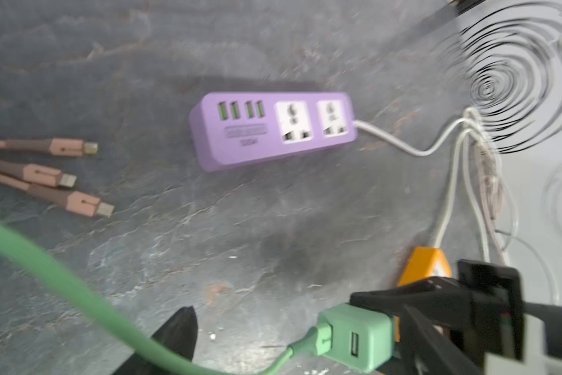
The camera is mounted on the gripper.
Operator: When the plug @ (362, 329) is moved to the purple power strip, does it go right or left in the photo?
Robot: left
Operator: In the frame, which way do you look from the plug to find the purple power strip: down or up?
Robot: up
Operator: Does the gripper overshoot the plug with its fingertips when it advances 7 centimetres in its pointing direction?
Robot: yes
